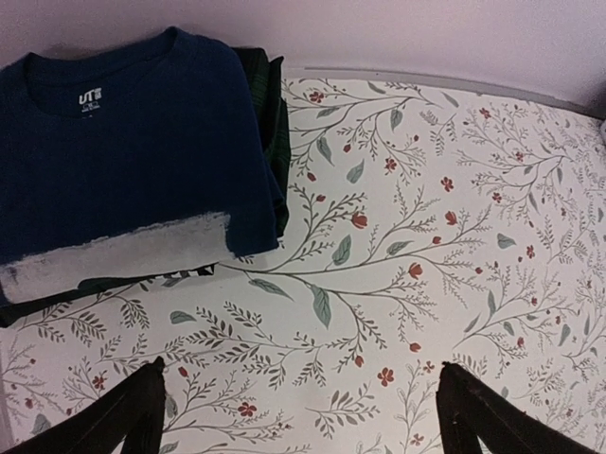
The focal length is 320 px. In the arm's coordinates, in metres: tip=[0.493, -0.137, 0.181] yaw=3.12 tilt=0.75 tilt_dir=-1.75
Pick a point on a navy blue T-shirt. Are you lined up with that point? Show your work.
Navy blue T-shirt: at (133, 137)
Going straight down, the gripper lands at: (272, 342)
Error right in the image ≈ -0.105 m
Error up in the image ≈ 0.138 m
Image right, in the arm's axes = (cos(yaw), sin(yaw)) = (cos(3.12), sin(3.12)) = (-1.000, 0.022)
Image up, in the arm's axes = (-sin(yaw), cos(yaw)) = (-0.022, -1.000)
Move = error right × image right + error up × image up = -0.105 × (-1.000, 0.022) + 0.138 × (-0.022, -1.000) = (0.102, -0.140) m
New position = tip + move = (0.493, -0.137) + (0.102, -0.140) = (0.595, -0.277) m
Length of the move = √(0.102² + (-0.140)²) = 0.173 m
Lined up (within 0.02 m)? 0.173 ≥ 0.02, so no
